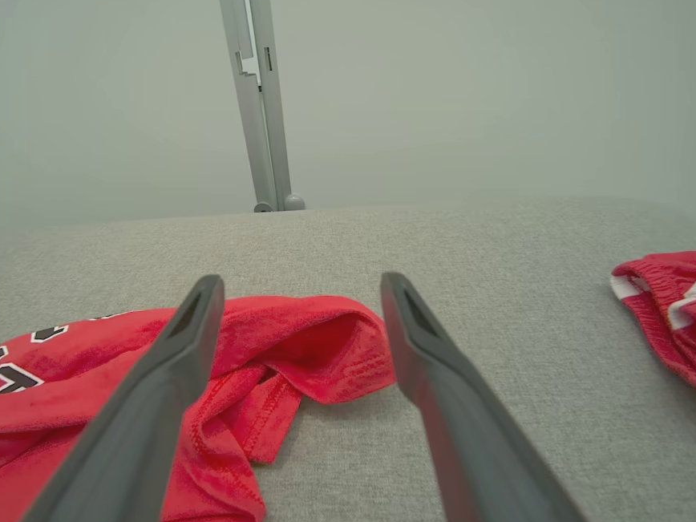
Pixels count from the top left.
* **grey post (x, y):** 256,87
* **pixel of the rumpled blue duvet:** not found
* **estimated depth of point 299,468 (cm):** 20.4
